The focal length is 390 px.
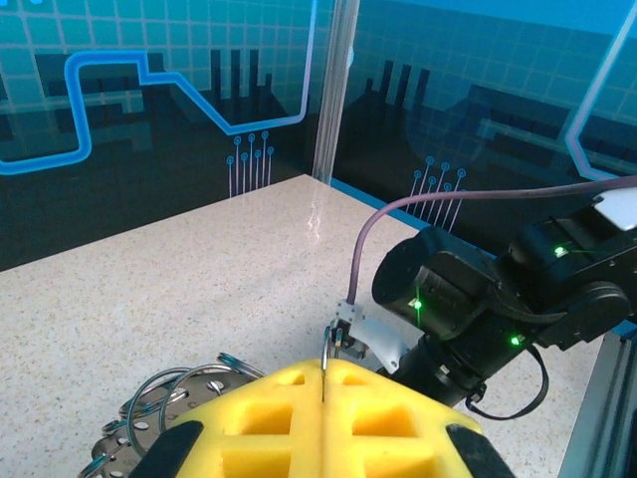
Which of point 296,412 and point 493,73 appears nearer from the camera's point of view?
point 296,412

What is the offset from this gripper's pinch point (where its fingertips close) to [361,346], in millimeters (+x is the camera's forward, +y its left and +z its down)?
(256, -38, 63)

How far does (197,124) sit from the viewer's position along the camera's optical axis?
70.7 centimetres

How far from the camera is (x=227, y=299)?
577mm

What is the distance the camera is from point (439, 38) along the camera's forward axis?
727mm

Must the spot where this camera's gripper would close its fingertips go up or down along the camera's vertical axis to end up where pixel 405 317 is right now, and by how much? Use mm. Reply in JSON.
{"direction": "down", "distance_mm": 22}

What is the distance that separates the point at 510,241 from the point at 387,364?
542mm

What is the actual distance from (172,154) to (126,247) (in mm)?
182

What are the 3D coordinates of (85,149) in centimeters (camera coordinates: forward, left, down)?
(58.2, 35.4, -13.4)

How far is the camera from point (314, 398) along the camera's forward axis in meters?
0.071

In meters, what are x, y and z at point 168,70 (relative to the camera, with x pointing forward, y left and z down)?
(0.624, 0.243, -0.273)

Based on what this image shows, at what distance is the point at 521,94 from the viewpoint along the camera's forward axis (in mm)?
669

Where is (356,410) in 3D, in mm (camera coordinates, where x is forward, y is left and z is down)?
(70, -7, 31)

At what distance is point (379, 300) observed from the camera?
283mm

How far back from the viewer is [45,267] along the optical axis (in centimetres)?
58.2

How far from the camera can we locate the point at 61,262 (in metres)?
0.595

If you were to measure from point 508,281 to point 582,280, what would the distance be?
5.1 cm

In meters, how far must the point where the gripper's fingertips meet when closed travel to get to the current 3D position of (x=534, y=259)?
0.236

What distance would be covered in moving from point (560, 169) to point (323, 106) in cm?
52.1

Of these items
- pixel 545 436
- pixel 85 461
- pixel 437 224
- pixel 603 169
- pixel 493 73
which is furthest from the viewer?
pixel 437 224

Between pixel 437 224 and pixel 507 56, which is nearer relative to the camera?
pixel 507 56

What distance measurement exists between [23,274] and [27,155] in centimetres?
17.4

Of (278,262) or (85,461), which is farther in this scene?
(278,262)

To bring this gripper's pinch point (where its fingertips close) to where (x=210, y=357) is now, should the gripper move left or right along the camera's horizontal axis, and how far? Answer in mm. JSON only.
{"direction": "left", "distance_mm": 137}

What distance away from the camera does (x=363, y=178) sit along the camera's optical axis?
96.2 cm

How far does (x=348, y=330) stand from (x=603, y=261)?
0.201 m

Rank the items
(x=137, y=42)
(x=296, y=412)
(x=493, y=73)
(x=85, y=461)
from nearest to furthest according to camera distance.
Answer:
(x=296, y=412), (x=85, y=461), (x=137, y=42), (x=493, y=73)
